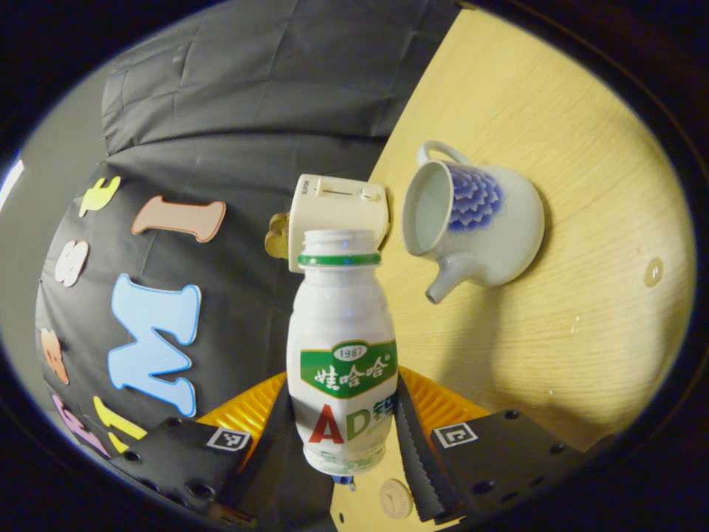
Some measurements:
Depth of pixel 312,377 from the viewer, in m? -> 0.093 m
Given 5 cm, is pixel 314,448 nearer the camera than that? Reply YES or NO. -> NO
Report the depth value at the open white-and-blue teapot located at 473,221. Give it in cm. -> 12.2 cm
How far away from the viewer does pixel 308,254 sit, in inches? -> 4.1 in
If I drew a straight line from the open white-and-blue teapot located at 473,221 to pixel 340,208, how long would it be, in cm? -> 30.2 cm
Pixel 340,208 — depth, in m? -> 0.397 m
